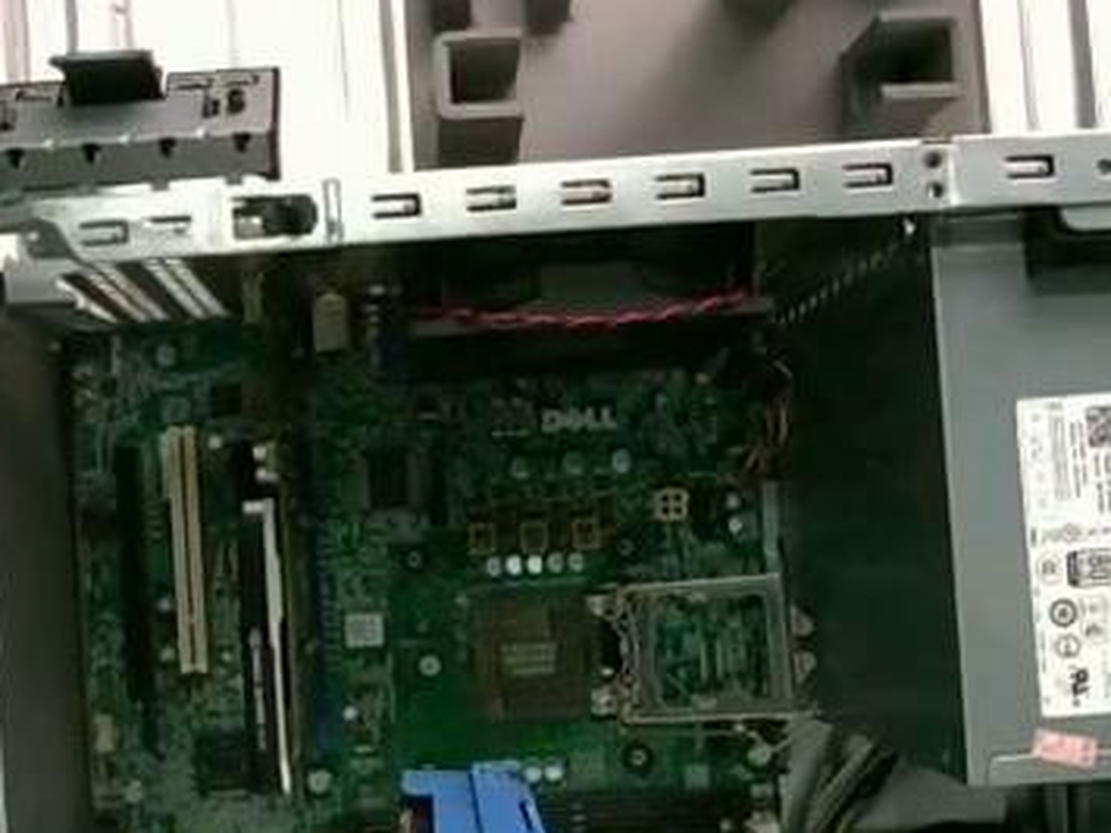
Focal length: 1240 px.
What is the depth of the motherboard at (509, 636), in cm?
43.6
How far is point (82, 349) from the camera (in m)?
0.442
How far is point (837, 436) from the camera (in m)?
0.378
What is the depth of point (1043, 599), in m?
0.298
